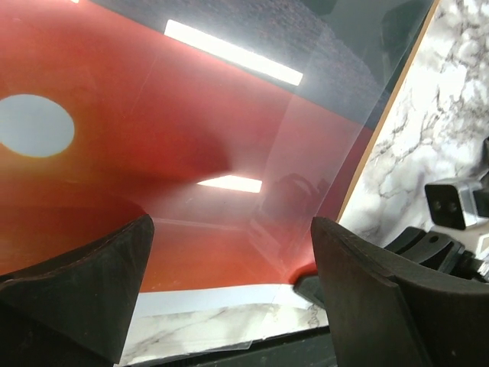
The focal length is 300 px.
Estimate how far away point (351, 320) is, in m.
0.096
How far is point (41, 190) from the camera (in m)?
0.125
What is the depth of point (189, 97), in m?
0.141
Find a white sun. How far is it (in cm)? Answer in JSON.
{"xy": [34, 125], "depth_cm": 11.5}
